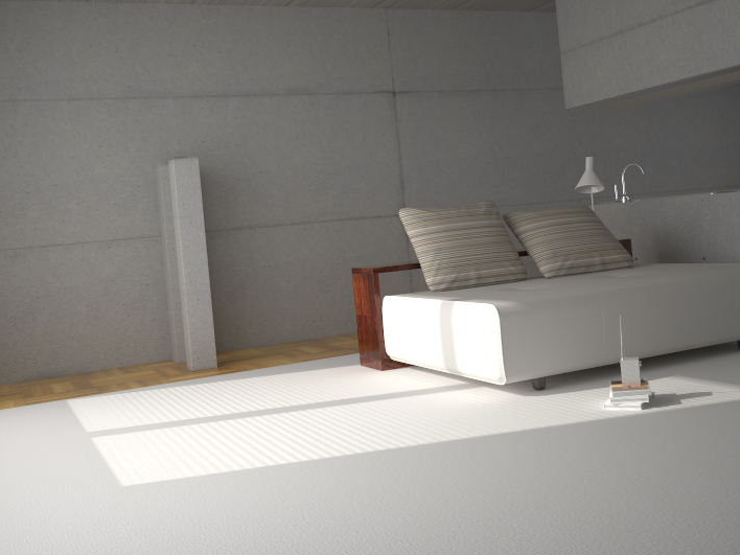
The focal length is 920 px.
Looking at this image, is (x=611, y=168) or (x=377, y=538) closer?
(x=377, y=538)

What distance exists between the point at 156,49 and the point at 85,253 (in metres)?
1.89

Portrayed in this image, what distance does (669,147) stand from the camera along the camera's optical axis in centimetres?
1041

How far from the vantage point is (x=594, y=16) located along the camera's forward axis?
822 centimetres

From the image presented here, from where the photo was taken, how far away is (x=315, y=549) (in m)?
3.02

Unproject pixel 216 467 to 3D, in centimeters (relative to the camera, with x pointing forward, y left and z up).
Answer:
(423, 68, -84)

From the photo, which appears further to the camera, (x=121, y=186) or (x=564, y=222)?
(x=121, y=186)

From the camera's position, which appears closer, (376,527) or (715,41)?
(376,527)

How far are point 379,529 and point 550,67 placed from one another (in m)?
7.57

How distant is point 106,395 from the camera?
6.65 meters

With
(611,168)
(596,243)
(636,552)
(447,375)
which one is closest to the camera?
(636,552)

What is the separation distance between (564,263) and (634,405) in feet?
7.20

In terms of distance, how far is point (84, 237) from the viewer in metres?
8.01

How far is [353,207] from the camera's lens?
893 centimetres

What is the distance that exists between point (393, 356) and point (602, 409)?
206 centimetres

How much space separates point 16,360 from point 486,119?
16.3 ft

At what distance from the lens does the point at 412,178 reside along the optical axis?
917 cm

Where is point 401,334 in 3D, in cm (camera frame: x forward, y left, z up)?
(615, -21, -38)

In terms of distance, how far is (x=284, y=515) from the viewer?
3.41m

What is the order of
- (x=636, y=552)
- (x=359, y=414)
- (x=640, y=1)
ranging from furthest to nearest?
(x=640, y=1) > (x=359, y=414) > (x=636, y=552)

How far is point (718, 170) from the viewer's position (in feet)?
35.1

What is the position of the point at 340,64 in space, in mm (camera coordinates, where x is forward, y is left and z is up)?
(8861, 289, 2061)

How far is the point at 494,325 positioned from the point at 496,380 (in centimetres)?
31
